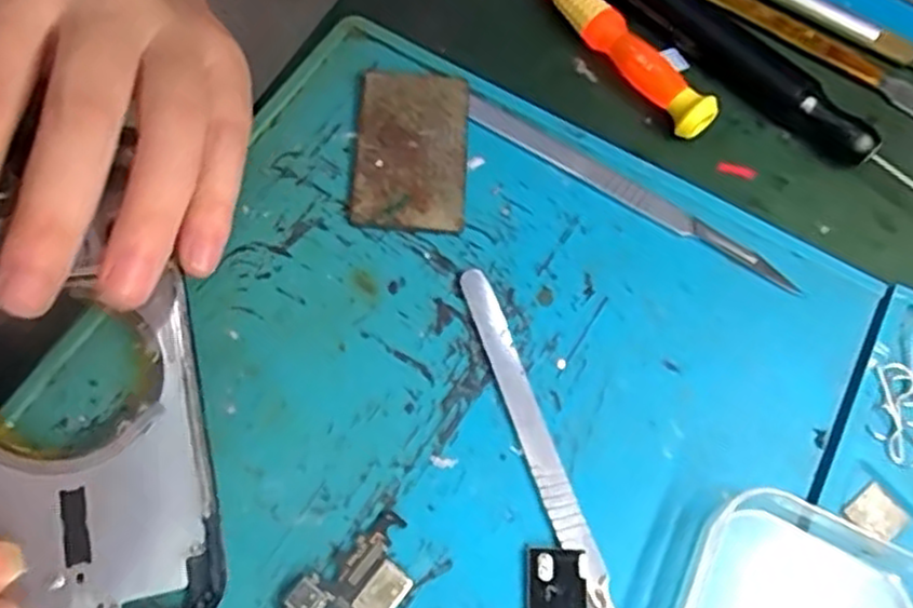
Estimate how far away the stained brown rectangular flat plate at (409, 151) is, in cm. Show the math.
Endpoints: (408, 72), (408, 229)
Actual size ≈ 5.3 cm
Size in pixels = 229 - 72 = 157 px
Focal length ≈ 780 px
Depth = focal length × actual size / size in pixels = 780 × 5.3 / 157 = 26.3 cm
